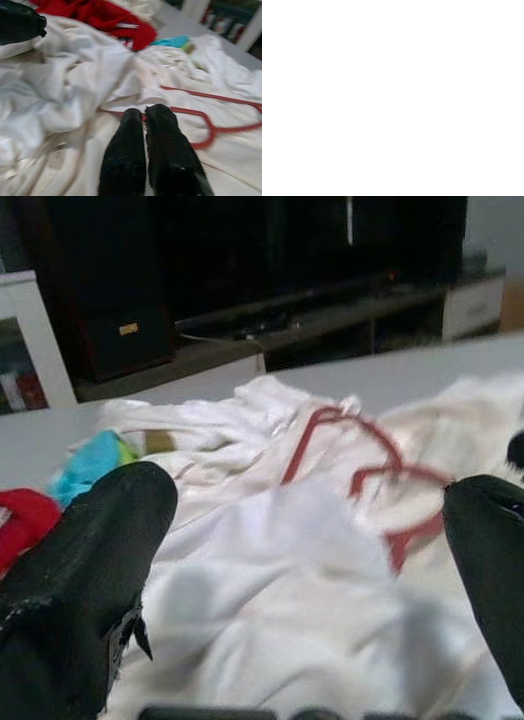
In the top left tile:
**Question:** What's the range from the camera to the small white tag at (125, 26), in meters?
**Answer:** 0.363 m

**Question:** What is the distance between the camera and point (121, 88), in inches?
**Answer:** 7.1 in

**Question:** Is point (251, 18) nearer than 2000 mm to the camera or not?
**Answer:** yes

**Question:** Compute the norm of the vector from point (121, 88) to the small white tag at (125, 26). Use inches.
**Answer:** 9.2 in

